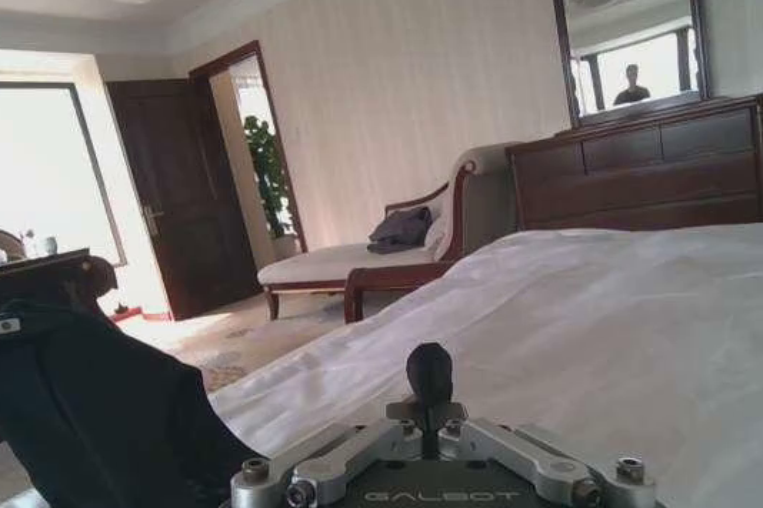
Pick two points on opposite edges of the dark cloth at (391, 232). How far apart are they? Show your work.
Physical span ≈ 38.8 cm
Endpoints: (369, 237), (428, 225)
Apparent span = √((428 - 369)² + (237 - 225)²) = 60 px
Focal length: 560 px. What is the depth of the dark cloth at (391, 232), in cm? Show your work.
Depth = focal length · physical span / apparent span = 560 · 38.8 / 60 = 362.1 cm
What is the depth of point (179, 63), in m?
4.964
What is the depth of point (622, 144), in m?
2.644
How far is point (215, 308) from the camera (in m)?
5.013
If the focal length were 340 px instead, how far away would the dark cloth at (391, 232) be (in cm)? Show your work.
Depth = focal length · physical span / apparent span = 340 · 38.8 / 60 = 219.9 cm
